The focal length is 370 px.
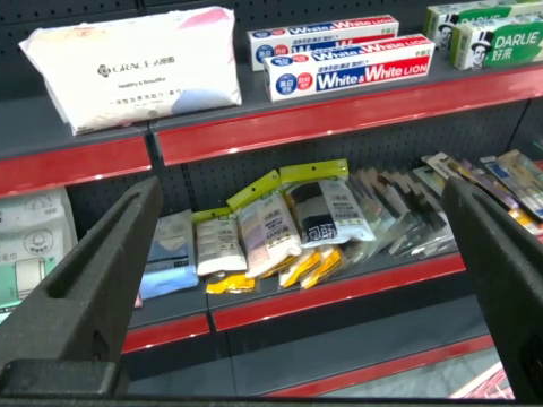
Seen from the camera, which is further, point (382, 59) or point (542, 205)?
point (542, 205)

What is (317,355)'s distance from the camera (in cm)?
105.8

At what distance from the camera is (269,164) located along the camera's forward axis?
88.5 cm

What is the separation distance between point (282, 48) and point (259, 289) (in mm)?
467

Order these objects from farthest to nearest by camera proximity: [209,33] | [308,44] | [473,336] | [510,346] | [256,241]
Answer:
[473,336]
[256,241]
[308,44]
[209,33]
[510,346]

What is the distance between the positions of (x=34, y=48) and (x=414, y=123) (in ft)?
2.615

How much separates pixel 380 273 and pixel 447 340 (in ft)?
1.537

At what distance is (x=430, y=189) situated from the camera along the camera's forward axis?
922 mm

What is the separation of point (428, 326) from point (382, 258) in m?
0.447

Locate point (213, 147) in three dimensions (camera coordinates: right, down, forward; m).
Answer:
(-0.073, -0.068, 0.455)

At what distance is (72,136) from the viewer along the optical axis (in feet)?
1.434

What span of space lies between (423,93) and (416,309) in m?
0.834

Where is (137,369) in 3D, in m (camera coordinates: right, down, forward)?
(-0.375, 0.461, 1.030)

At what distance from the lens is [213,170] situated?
857 millimetres

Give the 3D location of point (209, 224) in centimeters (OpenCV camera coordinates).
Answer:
(-14.5, 4.9, 85.5)

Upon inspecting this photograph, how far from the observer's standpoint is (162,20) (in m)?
0.417

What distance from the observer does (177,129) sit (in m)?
0.442

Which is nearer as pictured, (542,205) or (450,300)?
(542,205)

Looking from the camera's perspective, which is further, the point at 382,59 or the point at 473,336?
the point at 473,336

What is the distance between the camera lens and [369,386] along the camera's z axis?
41.88 inches

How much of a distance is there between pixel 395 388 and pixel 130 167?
0.975 meters

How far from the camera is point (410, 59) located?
47.6cm

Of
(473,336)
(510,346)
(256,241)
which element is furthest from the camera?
(473,336)
